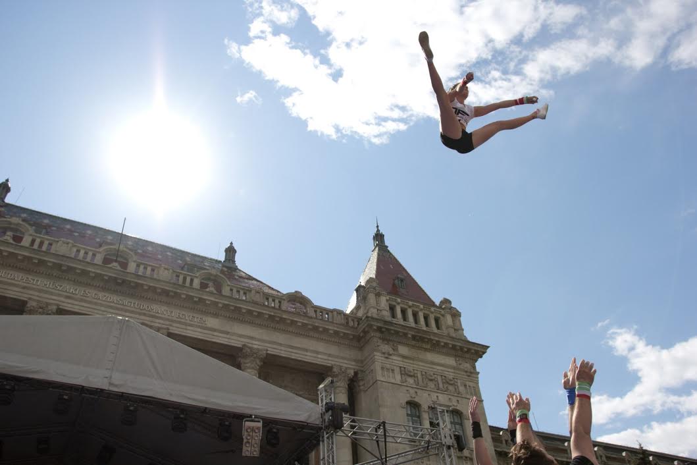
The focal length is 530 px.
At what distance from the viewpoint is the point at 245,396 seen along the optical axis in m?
11.8

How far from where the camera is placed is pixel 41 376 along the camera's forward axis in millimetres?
10125

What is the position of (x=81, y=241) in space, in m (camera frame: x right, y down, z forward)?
(-13.87, 0.46, 27.62)

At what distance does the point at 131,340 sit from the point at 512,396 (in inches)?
319

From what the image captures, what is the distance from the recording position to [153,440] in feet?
43.4

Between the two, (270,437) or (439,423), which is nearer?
(270,437)

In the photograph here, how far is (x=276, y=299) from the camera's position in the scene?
1037 inches

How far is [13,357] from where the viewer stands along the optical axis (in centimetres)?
1003

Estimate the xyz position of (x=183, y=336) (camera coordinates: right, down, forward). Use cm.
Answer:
(-700, 441, 2258)

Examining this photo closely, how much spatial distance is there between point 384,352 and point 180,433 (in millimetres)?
14467

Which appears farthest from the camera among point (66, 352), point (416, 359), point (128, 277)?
point (416, 359)

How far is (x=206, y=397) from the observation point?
450 inches

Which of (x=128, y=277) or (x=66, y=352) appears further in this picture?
(x=128, y=277)

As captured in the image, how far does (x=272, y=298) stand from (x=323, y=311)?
2.67 m

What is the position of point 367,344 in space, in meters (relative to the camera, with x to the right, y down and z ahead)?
(0.95, 5.57, 26.36)

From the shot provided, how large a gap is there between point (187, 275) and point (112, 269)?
351 centimetres

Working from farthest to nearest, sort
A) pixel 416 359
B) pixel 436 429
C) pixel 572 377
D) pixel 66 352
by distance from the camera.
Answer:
pixel 416 359, pixel 436 429, pixel 66 352, pixel 572 377

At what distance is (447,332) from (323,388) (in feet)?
44.5

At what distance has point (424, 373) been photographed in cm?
2631

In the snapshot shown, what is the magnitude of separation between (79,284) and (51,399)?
11327 mm

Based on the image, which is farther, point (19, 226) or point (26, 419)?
point (19, 226)

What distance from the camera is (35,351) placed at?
1033 centimetres

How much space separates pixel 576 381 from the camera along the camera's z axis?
5.22m
